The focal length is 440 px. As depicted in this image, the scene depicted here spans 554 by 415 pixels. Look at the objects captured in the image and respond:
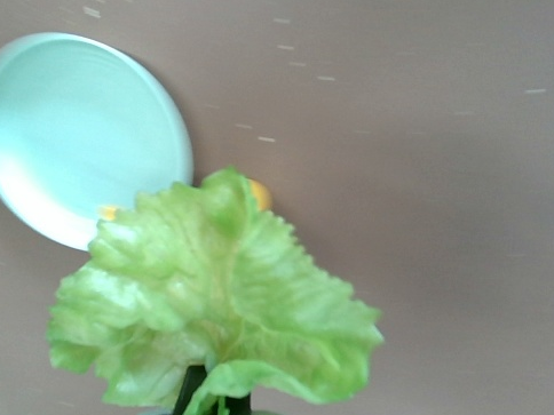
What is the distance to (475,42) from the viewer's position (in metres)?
0.351

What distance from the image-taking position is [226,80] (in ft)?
1.238

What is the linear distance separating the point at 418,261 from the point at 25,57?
391 mm

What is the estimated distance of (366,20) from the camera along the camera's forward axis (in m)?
0.351

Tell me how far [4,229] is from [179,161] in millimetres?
229

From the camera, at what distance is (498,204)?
0.399 m

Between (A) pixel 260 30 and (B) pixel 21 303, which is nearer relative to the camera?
(A) pixel 260 30

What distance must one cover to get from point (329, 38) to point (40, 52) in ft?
0.775

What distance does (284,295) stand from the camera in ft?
0.485

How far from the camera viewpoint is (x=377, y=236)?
420 millimetres

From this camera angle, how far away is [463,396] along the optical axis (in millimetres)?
486

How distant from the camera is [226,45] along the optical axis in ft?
1.202

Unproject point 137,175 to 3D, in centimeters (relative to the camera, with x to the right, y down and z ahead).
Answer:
(-13.1, -3.0, 41.3)

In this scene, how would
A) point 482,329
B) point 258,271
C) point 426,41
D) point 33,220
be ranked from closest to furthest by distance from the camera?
point 258,271 → point 426,41 → point 33,220 → point 482,329

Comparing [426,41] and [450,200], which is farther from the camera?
[450,200]

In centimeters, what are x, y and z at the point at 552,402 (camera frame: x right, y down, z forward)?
(29.6, 21.1, 47.9)

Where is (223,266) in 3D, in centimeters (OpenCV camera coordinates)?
(-1.8, 2.0, 14.9)

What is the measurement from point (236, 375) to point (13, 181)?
1.216 feet

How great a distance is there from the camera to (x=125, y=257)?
15.1 cm

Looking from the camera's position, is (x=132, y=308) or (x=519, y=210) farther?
(x=519, y=210)

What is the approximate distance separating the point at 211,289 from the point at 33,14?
1.131ft

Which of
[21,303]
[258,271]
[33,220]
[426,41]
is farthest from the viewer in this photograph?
[21,303]

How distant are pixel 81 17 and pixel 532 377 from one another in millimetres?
557
